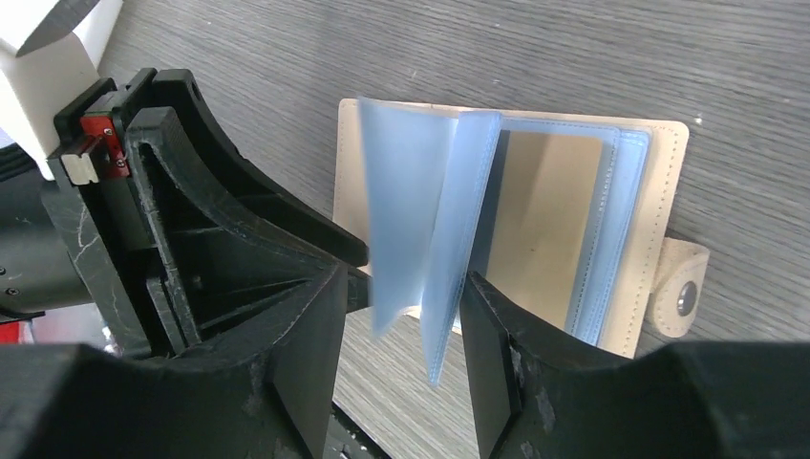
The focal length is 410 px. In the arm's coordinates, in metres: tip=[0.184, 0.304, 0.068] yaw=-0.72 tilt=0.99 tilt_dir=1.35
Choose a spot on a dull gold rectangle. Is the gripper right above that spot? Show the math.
Dull gold rectangle: pixel (540, 214)
Going straight down, the gripper lands at: (468, 261)
Error right in the picture ≈ 0.033 m
Error up in the picture ≈ 0.023 m
Picture right, in the arm's axes = (cos(yaw), sin(yaw)) = (cos(-0.72), sin(-0.72)) = (0.752, -0.659)
Picture up, in the arm's axes = (-sin(yaw), cos(yaw)) = (0.659, 0.752)
Move = error right × picture right + error up × picture up = 0.033 × (0.752, -0.659) + 0.023 × (0.659, 0.752) = (0.040, -0.004) m
Target = tip + move = (0.184, 0.304) + (0.040, -0.004) = (0.224, 0.300) m
Length of the move = √(0.040² + (-0.004)²) = 0.040 m
Lined up (within 0.02 m)? 0.040 ≥ 0.02, so no
